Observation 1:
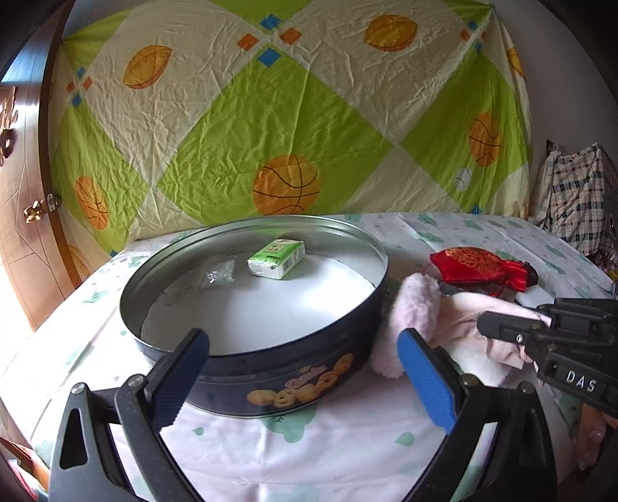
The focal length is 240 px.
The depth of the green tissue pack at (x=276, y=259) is 28.7 cm.
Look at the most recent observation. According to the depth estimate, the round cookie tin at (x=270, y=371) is 12.0 cm from the camera.
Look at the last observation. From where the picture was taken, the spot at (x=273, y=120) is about 40.6 cm away.
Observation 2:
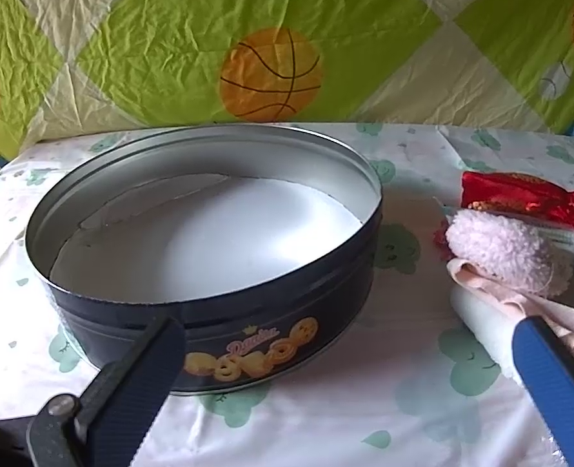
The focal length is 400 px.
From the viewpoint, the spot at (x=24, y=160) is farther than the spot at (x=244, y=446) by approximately 36.1 cm.
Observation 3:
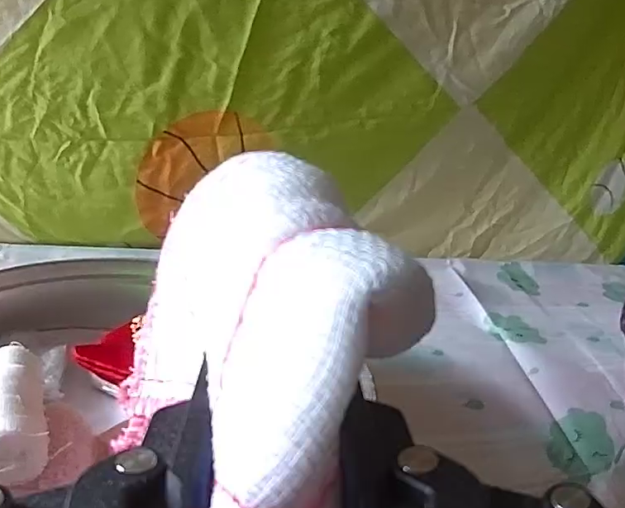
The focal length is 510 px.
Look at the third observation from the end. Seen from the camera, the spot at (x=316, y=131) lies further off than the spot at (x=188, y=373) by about 33.6 cm.
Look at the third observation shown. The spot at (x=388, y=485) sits 7.9 cm from the camera.
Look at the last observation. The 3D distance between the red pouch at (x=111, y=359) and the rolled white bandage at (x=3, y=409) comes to 5.2 cm.
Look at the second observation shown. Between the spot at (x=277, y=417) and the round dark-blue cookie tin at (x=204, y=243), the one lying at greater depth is the round dark-blue cookie tin at (x=204, y=243).
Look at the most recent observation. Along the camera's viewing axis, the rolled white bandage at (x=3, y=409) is 17.0 cm out.
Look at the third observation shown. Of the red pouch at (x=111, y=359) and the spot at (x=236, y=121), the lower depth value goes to the red pouch at (x=111, y=359).
